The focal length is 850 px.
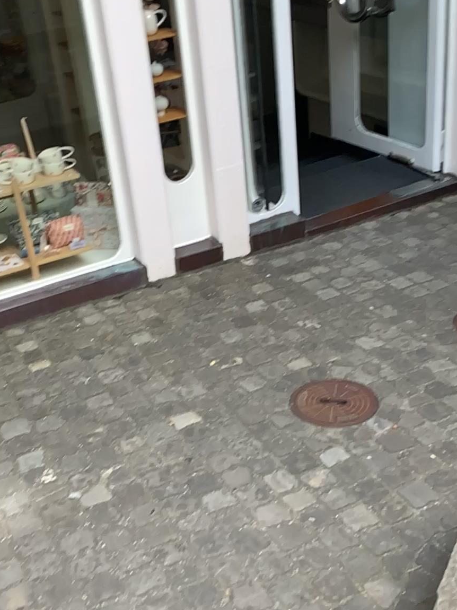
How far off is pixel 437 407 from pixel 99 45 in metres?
1.92

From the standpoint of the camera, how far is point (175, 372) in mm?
3204

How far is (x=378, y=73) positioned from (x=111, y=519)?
3.27m

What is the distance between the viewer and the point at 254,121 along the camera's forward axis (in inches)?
159

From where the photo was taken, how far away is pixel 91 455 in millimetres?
2740

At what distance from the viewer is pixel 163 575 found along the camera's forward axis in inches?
87.6

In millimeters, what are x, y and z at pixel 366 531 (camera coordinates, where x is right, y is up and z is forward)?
(382, -628, 2355)

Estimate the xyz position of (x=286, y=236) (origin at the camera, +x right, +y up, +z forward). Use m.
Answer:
(0.29, 0.34, 4.24)

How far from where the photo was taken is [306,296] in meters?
3.70

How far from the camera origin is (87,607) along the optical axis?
2131 mm

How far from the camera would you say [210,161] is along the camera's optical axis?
3819 millimetres

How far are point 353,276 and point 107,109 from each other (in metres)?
1.32

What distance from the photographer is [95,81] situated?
11.3ft

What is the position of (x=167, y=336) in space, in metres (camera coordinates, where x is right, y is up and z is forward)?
(-0.25, -0.13, 3.46)

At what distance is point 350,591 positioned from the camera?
7.07 feet

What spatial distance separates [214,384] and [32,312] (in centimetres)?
101

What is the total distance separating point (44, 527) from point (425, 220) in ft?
8.88
